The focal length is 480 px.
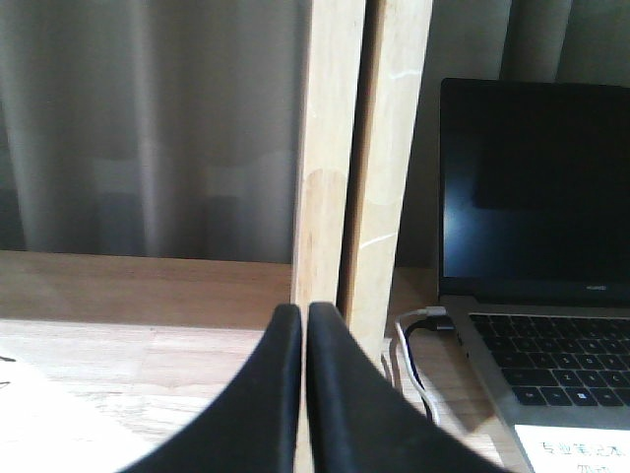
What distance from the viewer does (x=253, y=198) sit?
0.608 metres

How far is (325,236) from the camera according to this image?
0.217m

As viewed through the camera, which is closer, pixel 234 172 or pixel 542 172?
pixel 542 172

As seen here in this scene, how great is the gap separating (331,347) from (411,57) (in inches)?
5.41

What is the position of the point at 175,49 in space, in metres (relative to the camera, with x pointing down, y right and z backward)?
(-0.187, -0.141, -0.553)

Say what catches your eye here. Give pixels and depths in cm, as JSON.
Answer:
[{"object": "post", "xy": [331, 149], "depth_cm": 20.4}]

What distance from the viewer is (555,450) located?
29.6 centimetres

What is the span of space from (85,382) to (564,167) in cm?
46.3

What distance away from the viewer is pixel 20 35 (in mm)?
537

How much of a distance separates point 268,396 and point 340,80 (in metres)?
0.147

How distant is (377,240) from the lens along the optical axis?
0.215 meters

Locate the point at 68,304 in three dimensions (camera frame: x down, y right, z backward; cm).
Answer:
(8.6, -22.7, -48.2)

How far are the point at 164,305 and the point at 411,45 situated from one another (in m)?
0.380

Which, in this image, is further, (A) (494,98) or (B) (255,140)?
(B) (255,140)

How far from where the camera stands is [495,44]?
0.528m

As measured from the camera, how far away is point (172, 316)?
0.467 m

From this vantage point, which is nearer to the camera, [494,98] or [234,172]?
[494,98]

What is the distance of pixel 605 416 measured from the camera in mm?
324
